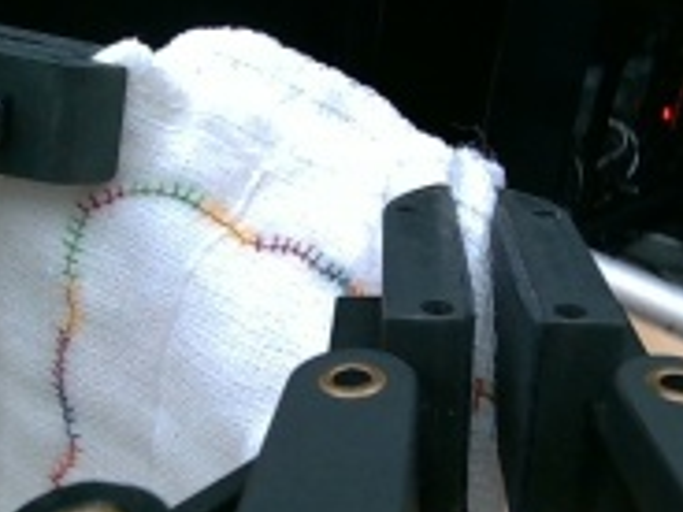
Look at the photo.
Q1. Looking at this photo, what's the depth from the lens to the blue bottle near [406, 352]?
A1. I can't see the blue bottle here.

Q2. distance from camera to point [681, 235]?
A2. 2.106 m

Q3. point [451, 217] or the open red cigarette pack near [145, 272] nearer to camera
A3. I don't see any open red cigarette pack in this image.

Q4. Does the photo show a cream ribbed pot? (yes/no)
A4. No

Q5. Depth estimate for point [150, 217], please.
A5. 0.151 m

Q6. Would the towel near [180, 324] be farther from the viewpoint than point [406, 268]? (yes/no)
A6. Yes

